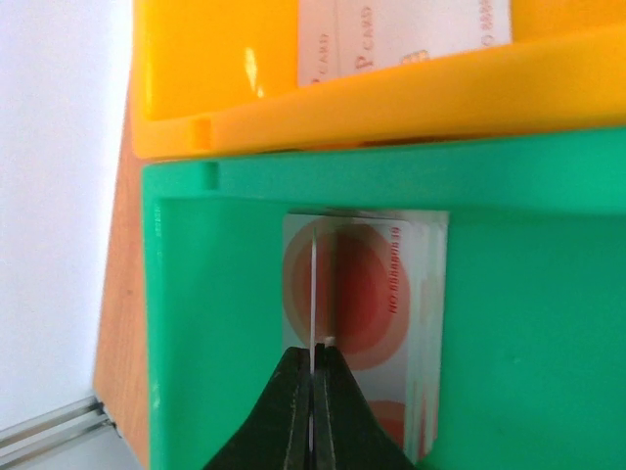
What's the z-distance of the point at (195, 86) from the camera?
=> 11.2 centimetres
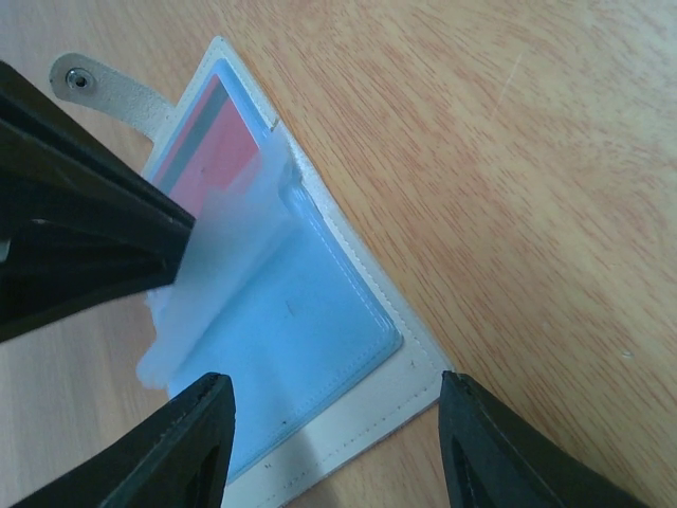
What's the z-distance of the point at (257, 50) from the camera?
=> 15.8 centimetres
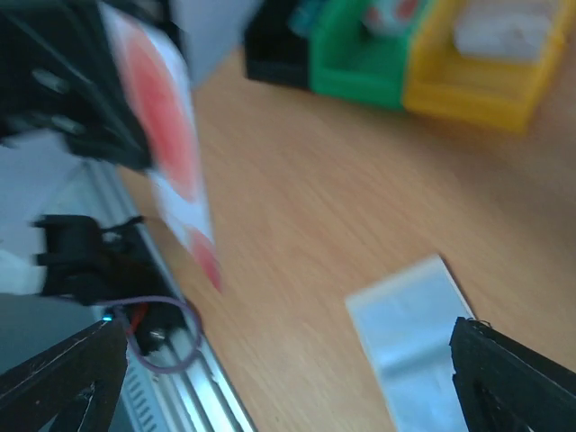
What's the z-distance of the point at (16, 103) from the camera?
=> 16.3 centimetres
